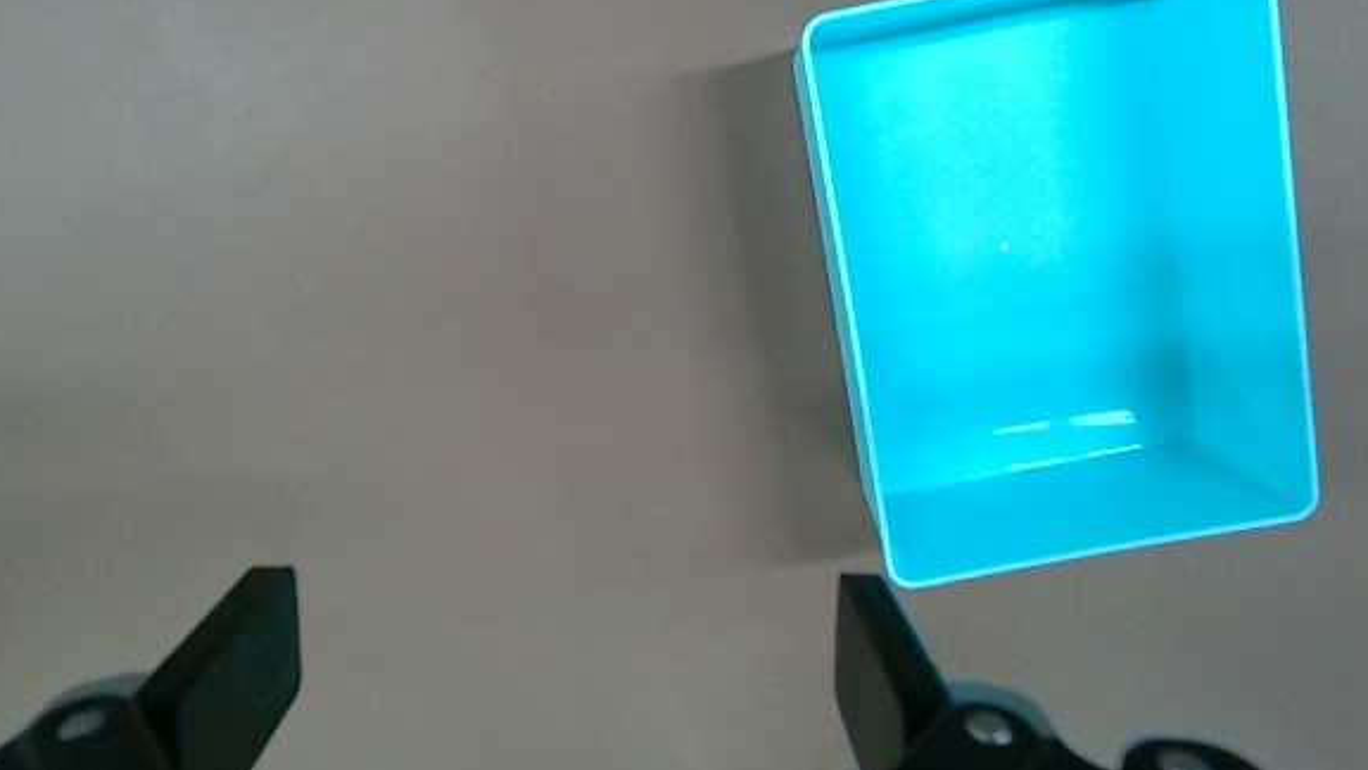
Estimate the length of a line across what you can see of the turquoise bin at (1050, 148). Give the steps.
Actual size ≈ 24.6 cm
Opposite edges: (835, 299), (1294, 225)
Size in pixels = √((1294 - 835)² + (299 - 225)²) = 465 px
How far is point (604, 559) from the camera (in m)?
0.63
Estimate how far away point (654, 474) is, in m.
0.62
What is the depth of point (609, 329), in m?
0.60
